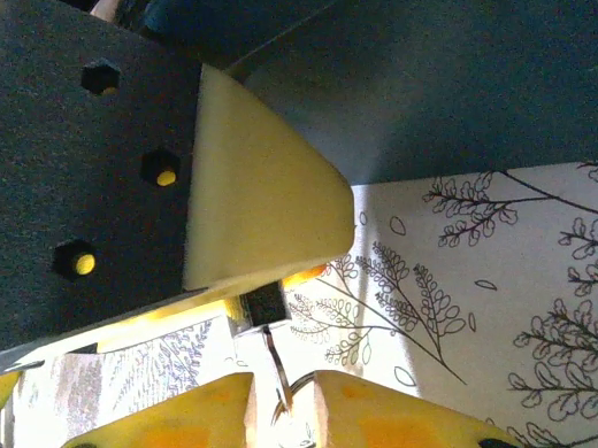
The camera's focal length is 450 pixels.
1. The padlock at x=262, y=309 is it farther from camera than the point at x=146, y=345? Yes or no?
no
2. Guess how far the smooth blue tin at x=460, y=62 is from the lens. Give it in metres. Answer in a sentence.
From the viewpoint of this photo, the smooth blue tin at x=460, y=62 is 0.068 m away.
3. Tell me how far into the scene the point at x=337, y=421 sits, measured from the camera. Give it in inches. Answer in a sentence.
The camera sees the point at x=337, y=421 at a depth of 2.8 in.
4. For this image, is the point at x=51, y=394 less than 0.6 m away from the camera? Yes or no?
yes
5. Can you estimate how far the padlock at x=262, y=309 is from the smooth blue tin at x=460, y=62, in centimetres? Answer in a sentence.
The estimated distance from the padlock at x=262, y=309 to the smooth blue tin at x=460, y=62 is 5.4 cm.
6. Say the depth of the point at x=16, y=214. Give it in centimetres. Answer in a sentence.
The camera is separated from the point at x=16, y=214 by 5.8 cm.
